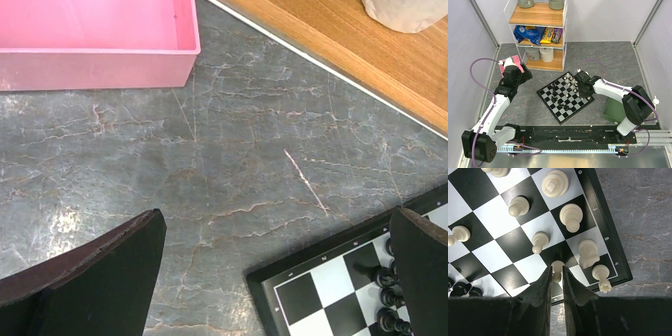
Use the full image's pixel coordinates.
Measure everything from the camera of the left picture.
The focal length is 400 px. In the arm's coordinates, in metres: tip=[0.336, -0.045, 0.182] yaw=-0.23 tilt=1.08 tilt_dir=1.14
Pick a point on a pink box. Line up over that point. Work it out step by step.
Pink box: at (51, 12)
Where the gripper would land: (200, 227)
Offset right in the image ≈ -0.114 m
Offset up in the image ≈ 0.153 m
Image right, in the arm's axes = (cos(yaw), sin(yaw)) = (cos(-0.23), sin(-0.23)) = (0.974, -0.228)
Image up, in the arm's axes = (-sin(yaw), cos(yaw)) = (0.228, 0.974)
Move = offset right * image right + offset up * image up = -0.114 * (0.974, -0.228) + 0.153 * (0.228, 0.974) = (-0.076, 0.175) m
Goal = tip + move = (0.336, -0.045) + (-0.076, 0.175) = (0.260, 0.130) m
Distance to move = sqrt((-0.076)^2 + 0.175^2) = 0.191 m
Lined up already (within 0.02 m)? 0.191 >= 0.02, so no
